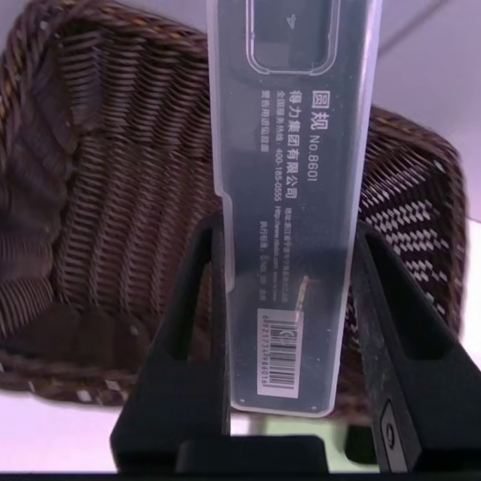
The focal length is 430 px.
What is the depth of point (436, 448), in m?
0.076
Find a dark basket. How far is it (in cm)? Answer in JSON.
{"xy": [87, 198], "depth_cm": 29.4}
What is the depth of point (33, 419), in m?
0.272
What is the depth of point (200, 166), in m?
0.335
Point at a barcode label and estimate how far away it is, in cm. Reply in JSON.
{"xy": [280, 323], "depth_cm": 15.3}
